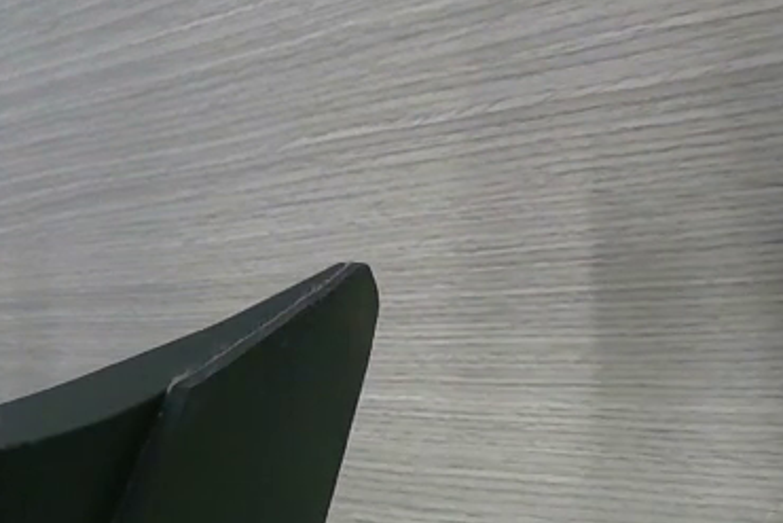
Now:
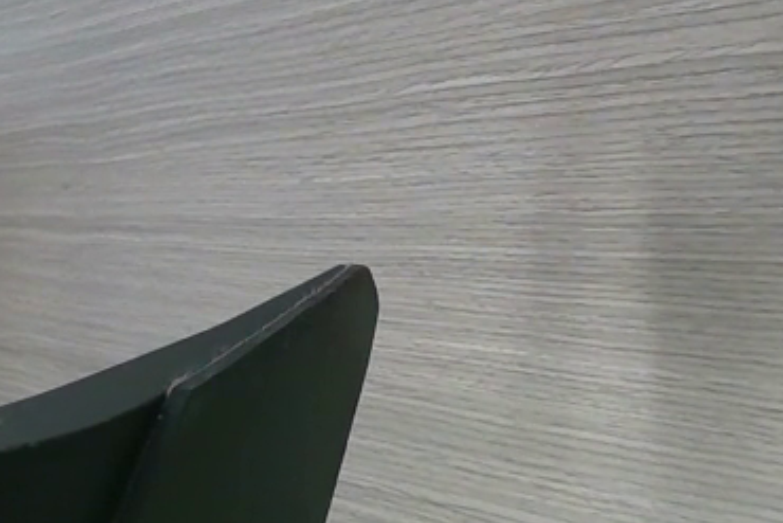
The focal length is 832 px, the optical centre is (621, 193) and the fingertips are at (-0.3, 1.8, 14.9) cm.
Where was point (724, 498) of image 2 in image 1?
[621, 522]
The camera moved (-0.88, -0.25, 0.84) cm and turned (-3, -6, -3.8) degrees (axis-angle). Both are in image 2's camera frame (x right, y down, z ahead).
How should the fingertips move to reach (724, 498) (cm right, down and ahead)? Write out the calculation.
Match in image 1: (621, 522)
Lens distortion: small
Without the rotation = (621, 522) rotated by (3, 6, 3.8) degrees = (687, 476)
Disparity in x = 687 − 724 = -37 px
Pixels from centre = 687 − 621 = 66 px
Depth = (focal length × move right − pixels from centre × move ahead) ÷ disparity = (832 × (-0.88) − 66 × 0.84) ÷ (-37) = (-732.16 − 55.44) ÷ (-37) = -787.6 ÷ (-37) = 21.3 cm
Right of the camera = (x − centre x) × depth ÷ focal length = (724 − 621) × 21.3 ÷ 832 = 2.6 cm
Down from the camera = (y − centre y) × depth ÷ focal length = (498 − 193) × 21.3 ÷ 832 = 7.8 cm
Offset = (right, down, depth) − fingertips = (2.6, 7.8, 21.3) − (-0.3, 1.8, 14.9) = (2.9, 6.0, 6.4) cm
Is that point where the fingertips would close? no
